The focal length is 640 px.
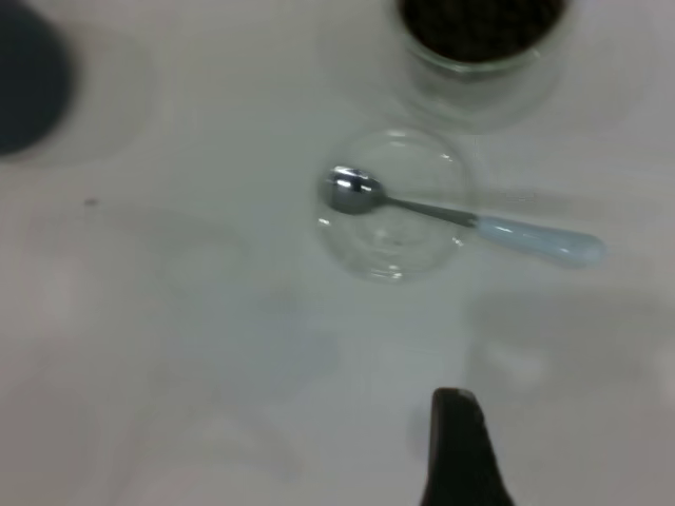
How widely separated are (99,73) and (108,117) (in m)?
0.030

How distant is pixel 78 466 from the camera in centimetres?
36.8

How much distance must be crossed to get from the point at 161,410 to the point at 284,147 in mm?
167

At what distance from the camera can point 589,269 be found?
1.120 ft

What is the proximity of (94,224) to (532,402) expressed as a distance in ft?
0.883

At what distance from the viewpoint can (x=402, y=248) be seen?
1.174ft

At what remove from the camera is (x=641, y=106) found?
35.1 centimetres

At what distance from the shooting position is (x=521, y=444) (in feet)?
1.095

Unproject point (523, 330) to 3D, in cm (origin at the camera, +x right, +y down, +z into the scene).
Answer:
(10.2, 3.8, 34.2)

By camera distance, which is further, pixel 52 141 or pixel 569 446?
pixel 52 141

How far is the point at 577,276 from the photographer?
1.122 ft

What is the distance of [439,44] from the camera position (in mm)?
312

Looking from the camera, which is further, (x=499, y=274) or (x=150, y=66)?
(x=150, y=66)

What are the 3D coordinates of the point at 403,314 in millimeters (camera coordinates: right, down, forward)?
(39, 31, 352)

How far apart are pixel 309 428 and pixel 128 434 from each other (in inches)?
4.11

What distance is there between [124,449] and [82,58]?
9.47 inches

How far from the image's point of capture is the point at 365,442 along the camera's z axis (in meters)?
0.346

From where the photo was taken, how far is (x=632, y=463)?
325 mm

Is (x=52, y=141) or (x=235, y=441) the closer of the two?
(x=235, y=441)

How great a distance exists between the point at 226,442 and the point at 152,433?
0.043m

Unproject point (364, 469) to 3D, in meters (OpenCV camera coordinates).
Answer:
(0.017, 0.113, 0.344)
